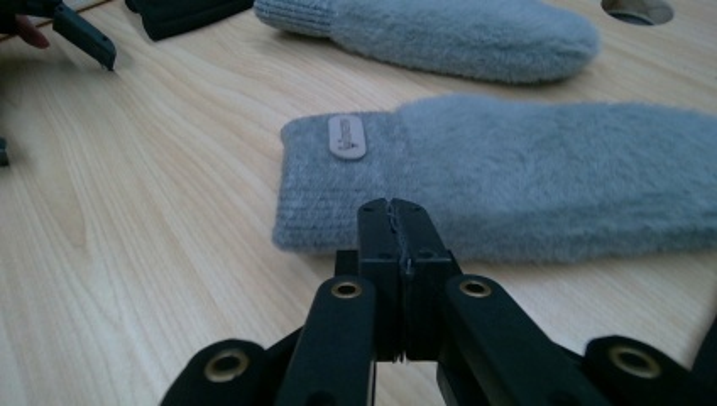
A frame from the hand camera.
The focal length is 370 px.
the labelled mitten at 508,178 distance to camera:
0.15 meters.
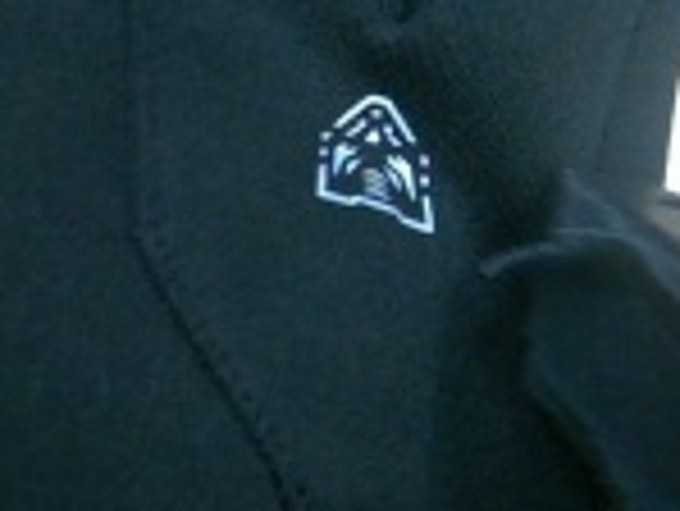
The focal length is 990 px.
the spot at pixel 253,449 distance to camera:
0.11 meters.
